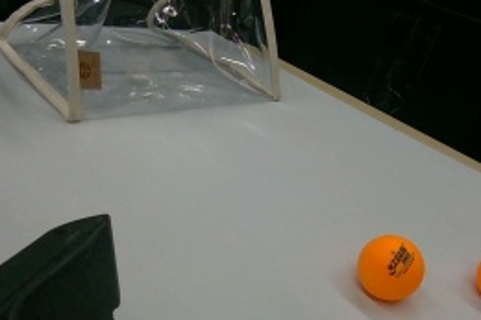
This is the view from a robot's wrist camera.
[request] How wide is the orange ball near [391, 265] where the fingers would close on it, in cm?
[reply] Width-wise, the orange ball near [391, 265] comes in at 3.8 cm.
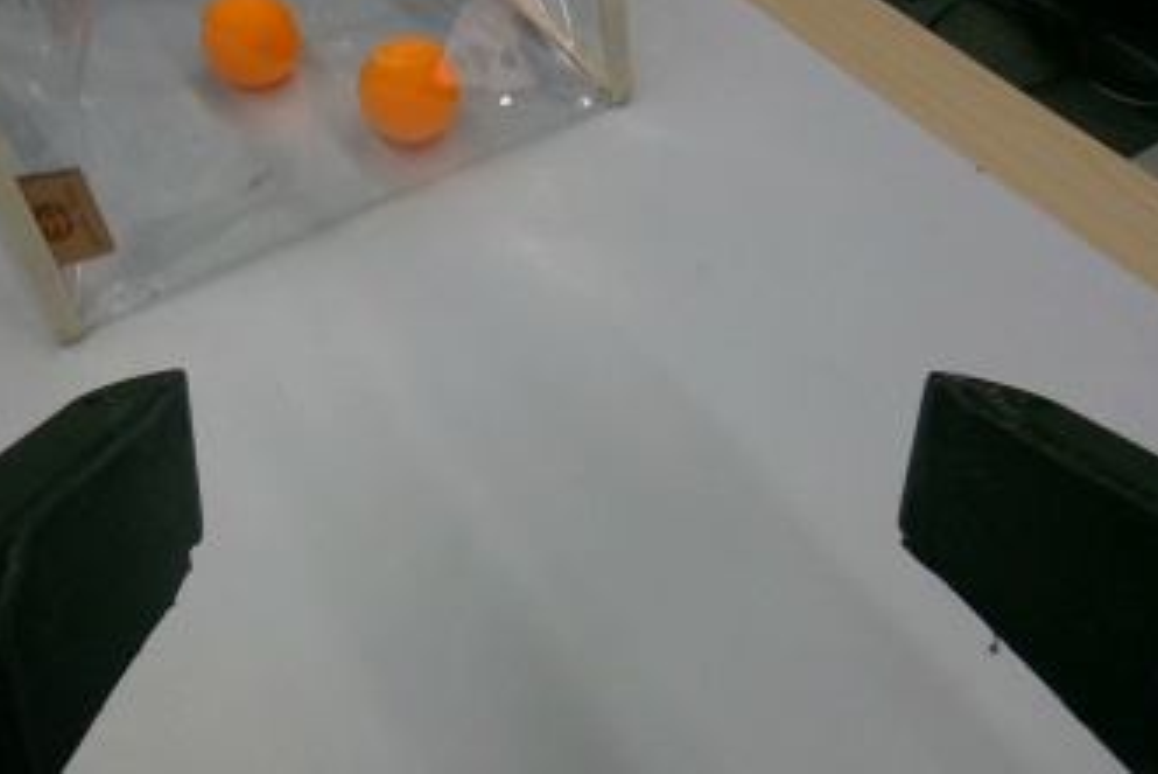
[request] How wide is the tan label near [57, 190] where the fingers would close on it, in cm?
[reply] Width-wise, the tan label near [57, 190] comes in at 1.7 cm.
